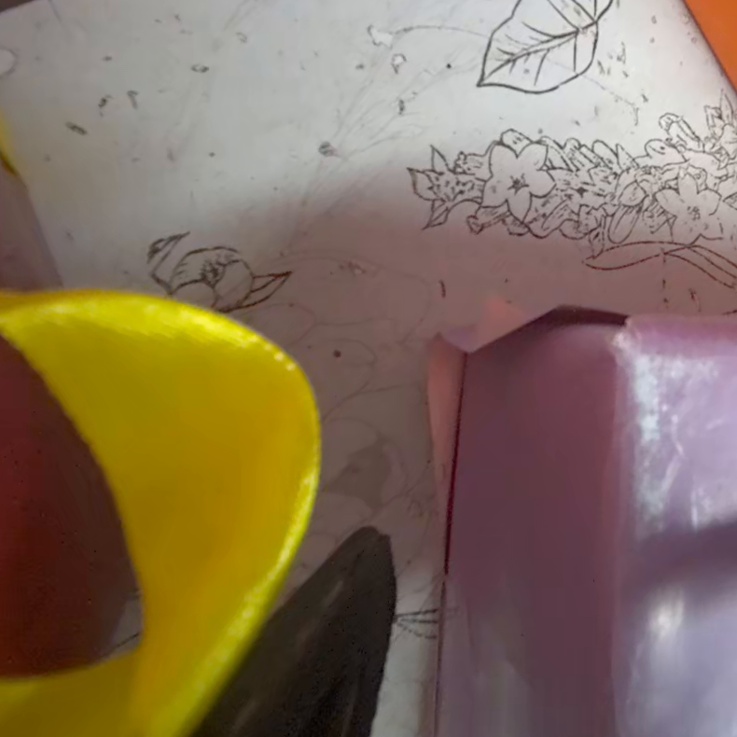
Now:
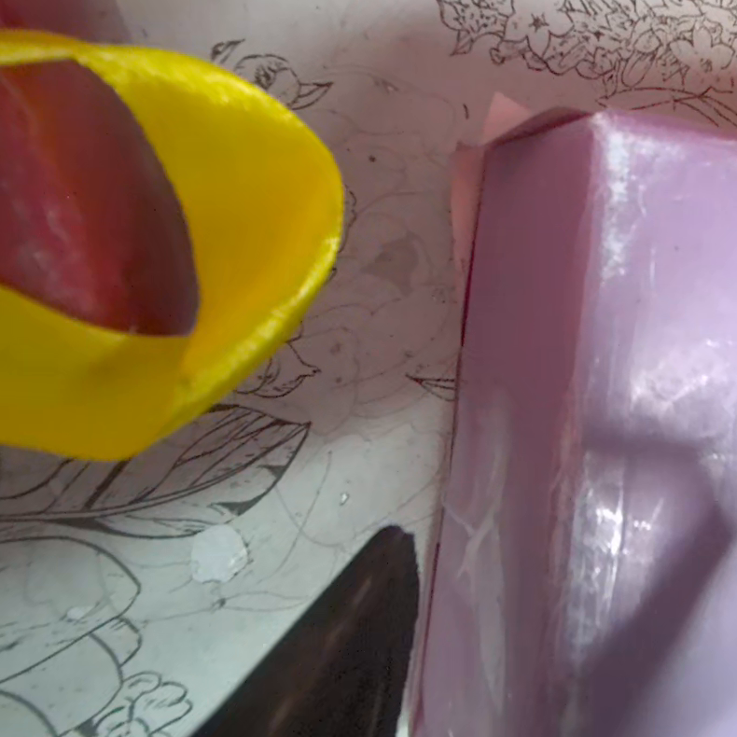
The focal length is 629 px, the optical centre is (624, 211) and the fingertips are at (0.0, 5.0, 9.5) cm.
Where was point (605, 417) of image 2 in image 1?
[652, 719]
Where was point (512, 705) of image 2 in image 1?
out of view
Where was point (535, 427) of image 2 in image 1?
[560, 730]
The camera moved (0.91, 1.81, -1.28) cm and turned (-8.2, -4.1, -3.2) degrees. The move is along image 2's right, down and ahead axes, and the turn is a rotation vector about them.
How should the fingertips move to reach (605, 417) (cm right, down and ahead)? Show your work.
Same point in image 1: (652, 719)
Lens distortion: small
With the camera's turn undone = (652, 719) rotated by (8.2, 4.1, 3.2) degrees = (669, 588)
Disparity in y = 588 - 417 = 171 px
Pixels from centre = 588 - 211 = 377 px
Depth = (focal length × move down - pixels from centre × move ahead) / disparity = (629 × 1.81 - 377 × (-1.28)) / 171 = (1138.49 - (-482.56)) / 171 = 1621.05 / 171 = 9.5 cm
Right of the camera ≈ -0.3 cm
Down from the camera ≈ 2.9 cm
From the fingertips = (right, down, depth) - fingertips = (-0.3, 2.9, 9.5) - (0.0, 5.0, 9.5) = (-0.3, -2.1, 0.0) cm
Between the fingers? no
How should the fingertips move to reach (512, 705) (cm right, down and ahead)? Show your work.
Same point in image 1: out of view, so can't triangulate
Depth by eye ≈ 10.0 cm
Right of the camera ≈ -1.8 cm
Down from the camera ≈ 7.4 cm
From the fingertips = (right, down, depth) - fingertips = (-1.8, 7.4, 10.0) - (0.0, 5.0, 9.5) = (-1.8, 2.4, 0.5) cm
Between the fingers? no
